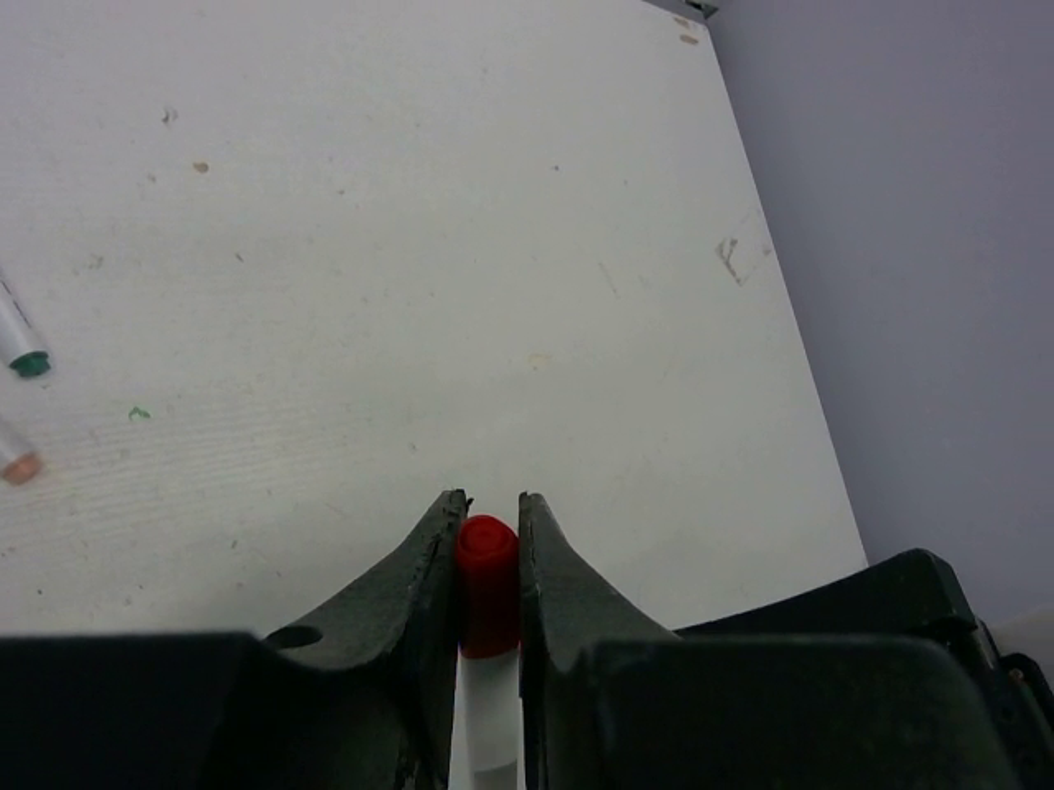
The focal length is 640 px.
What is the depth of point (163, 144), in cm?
30.2
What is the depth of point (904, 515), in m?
0.647
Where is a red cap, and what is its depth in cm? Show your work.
Pixel: (488, 547)
Endpoints: (486, 515), (486, 657)
Size in pixels = 657 - 515 = 142 px
Physical size ~ 2.8 cm
Distance = focal length * physical size / size in pixels = 640 * 2.8 / 142 = 12.6 cm
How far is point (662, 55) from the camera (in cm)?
60.7
